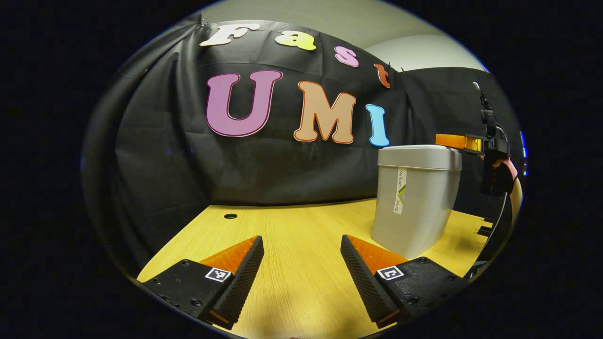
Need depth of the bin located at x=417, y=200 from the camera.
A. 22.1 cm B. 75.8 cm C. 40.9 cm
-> A
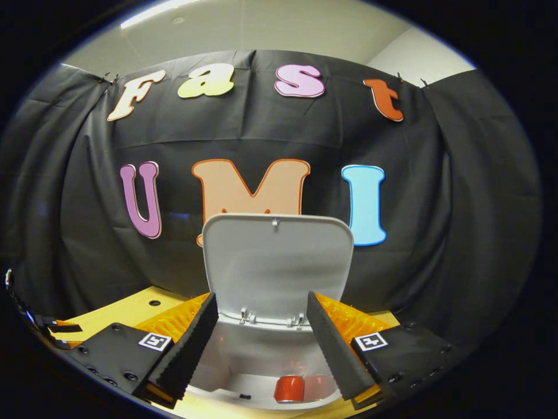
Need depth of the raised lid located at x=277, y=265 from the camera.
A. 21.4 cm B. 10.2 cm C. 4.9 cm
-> A
